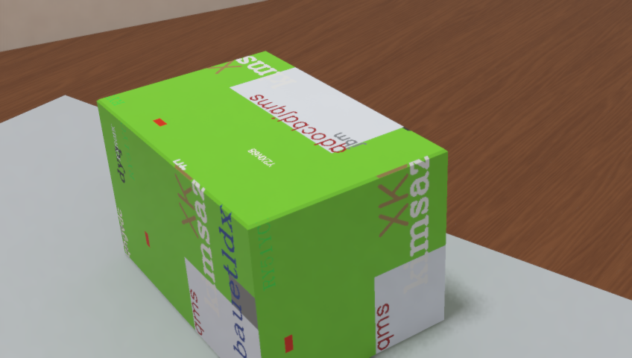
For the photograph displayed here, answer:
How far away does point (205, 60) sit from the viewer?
3.089 m

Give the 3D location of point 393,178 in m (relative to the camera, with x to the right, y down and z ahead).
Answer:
(0.024, 0.000, 0.284)

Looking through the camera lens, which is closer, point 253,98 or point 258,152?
point 258,152

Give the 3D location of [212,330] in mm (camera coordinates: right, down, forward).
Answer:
(-36, 52, 314)

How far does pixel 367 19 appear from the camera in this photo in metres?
3.359

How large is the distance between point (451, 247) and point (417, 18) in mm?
3051

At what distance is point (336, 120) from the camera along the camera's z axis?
0.315 meters

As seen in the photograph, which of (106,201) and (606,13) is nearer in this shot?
(106,201)

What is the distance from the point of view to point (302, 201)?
269 millimetres

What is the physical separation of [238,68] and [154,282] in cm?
9.0

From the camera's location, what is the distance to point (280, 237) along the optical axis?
0.875 feet

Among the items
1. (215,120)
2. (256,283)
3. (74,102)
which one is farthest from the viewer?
(74,102)

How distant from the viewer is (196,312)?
32.2 centimetres

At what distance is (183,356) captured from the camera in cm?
31.9

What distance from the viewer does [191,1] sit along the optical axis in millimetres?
3474

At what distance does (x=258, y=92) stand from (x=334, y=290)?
89 millimetres

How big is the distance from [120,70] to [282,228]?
2880mm
